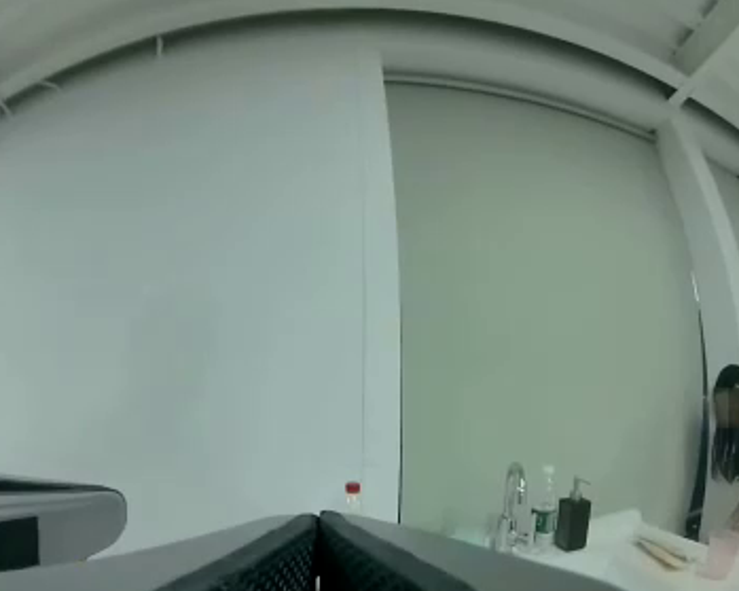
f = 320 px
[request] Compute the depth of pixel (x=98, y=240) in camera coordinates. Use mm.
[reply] 883 mm
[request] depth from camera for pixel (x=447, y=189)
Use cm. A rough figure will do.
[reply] 125 cm
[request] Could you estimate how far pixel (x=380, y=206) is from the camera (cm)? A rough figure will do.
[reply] 97 cm
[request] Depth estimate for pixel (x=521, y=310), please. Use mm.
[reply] 1143 mm
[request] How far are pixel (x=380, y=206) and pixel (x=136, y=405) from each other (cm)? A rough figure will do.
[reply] 94 cm
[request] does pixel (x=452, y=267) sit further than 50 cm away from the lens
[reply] yes
